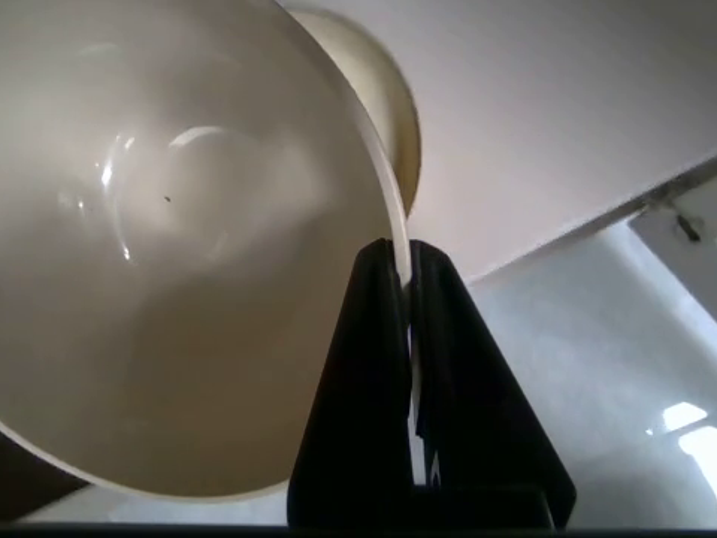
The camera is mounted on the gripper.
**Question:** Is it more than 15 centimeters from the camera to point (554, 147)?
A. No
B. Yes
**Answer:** B.

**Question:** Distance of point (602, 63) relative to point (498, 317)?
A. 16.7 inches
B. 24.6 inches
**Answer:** A.

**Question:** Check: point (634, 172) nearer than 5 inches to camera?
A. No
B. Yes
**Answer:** A.

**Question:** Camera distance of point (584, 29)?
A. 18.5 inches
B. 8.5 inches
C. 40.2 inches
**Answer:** B.

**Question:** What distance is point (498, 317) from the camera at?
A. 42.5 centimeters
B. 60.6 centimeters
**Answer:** B.

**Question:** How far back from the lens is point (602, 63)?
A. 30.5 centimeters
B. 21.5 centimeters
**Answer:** B.

